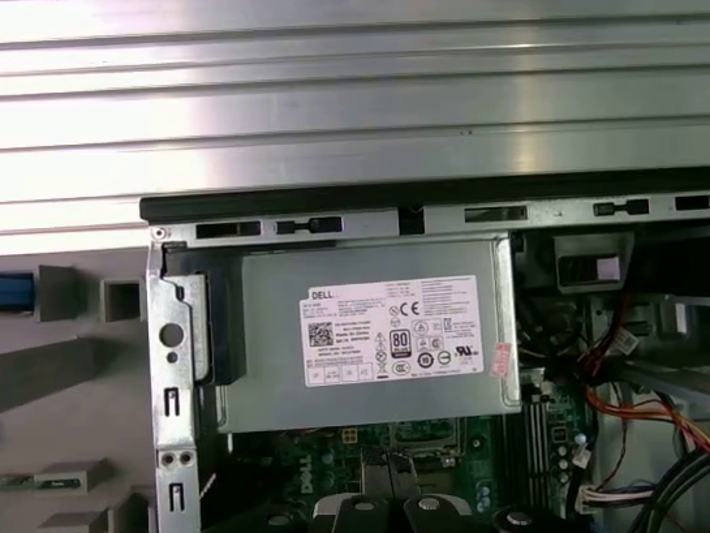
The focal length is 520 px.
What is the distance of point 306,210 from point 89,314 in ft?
0.78

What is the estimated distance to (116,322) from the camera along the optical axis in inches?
14.55

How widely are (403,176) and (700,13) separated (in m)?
0.26

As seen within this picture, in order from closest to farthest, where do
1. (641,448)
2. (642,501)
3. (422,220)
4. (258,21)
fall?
(422,220) < (642,501) < (641,448) < (258,21)

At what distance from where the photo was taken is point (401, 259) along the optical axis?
222mm

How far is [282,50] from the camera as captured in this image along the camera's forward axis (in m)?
0.38

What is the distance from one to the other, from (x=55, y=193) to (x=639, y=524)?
44.7cm

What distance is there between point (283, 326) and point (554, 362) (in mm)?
218

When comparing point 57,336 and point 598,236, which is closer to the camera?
point 598,236

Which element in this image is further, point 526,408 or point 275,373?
point 526,408

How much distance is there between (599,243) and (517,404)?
80mm

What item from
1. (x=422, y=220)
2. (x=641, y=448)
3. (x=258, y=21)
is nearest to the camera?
(x=422, y=220)

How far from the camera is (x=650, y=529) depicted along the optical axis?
0.982ft

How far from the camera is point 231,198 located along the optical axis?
212 mm

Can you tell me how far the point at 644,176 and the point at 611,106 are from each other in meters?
0.20

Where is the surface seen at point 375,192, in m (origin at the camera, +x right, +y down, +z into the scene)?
(0.009, -0.031, 0.213)

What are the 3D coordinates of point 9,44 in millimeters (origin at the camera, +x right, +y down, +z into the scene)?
(-256, -164, 379)

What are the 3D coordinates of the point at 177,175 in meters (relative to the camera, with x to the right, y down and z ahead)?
(-0.130, -0.067, 0.379)

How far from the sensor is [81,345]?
353 millimetres

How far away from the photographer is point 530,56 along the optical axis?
1.272 feet

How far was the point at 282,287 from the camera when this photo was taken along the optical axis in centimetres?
22.1

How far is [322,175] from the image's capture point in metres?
0.38

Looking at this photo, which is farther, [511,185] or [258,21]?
[258,21]
